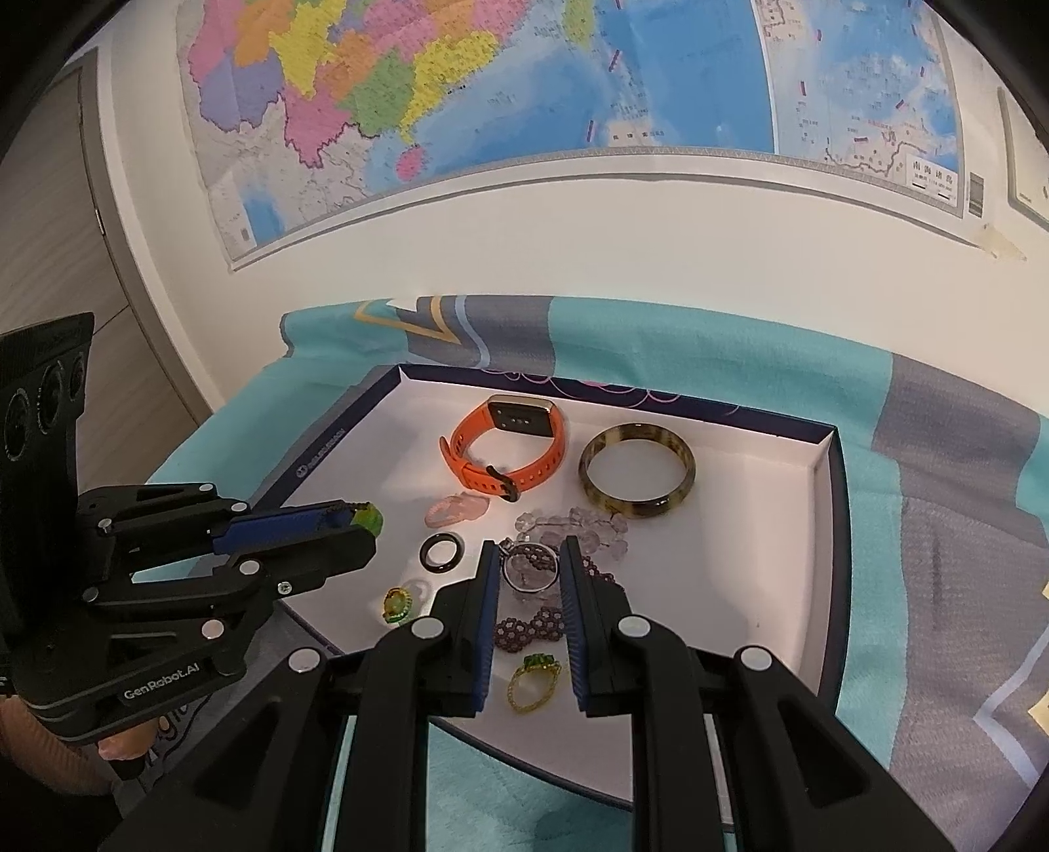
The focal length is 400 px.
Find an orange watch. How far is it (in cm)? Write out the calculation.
Location: (526, 415)
Edges: (461, 482), (557, 407)
Span in pixels = sqrt((557 - 461)^2 + (482 - 407)^2) = 122 px
Physical span: about 6.7 cm
Distance = focal length * physical span / span in pixels = 400 * 6.7 / 122 = 22.0 cm
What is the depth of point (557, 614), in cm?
15.5
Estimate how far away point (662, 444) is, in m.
0.219
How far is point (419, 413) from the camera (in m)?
0.287
